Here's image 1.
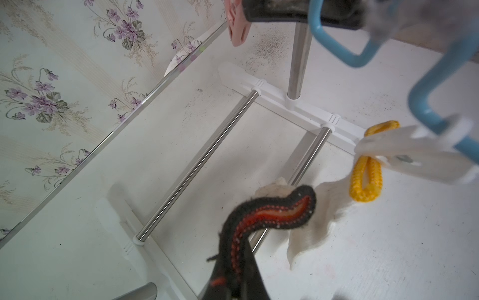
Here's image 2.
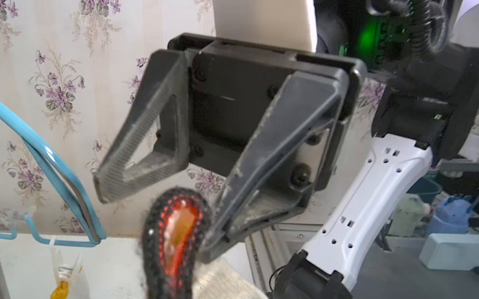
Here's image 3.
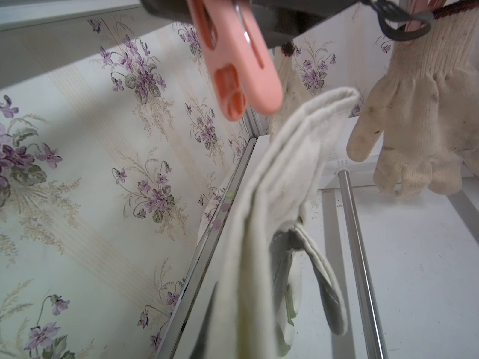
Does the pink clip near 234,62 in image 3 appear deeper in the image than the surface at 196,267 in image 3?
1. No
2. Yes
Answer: 1.
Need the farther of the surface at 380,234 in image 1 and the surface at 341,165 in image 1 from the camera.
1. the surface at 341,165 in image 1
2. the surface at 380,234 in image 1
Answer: 1.
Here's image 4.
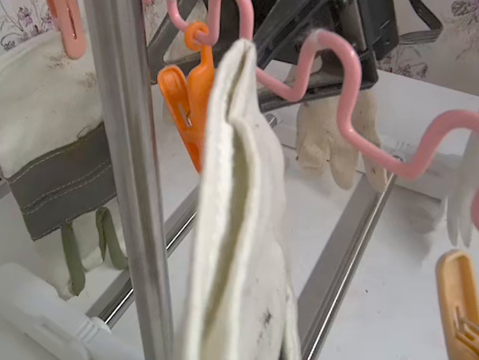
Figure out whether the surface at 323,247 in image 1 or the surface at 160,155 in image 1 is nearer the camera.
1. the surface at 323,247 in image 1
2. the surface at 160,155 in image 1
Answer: 1.
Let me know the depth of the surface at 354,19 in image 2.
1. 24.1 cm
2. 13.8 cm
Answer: 1.
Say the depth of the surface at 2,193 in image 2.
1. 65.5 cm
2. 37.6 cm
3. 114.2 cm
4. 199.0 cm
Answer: 1.
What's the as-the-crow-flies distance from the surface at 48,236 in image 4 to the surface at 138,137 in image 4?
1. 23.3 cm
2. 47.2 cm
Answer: 1.
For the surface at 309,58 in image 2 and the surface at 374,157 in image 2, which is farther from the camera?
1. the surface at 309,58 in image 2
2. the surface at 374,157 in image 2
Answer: 2.
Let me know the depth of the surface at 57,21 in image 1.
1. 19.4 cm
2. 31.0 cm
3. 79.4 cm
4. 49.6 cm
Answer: 2.
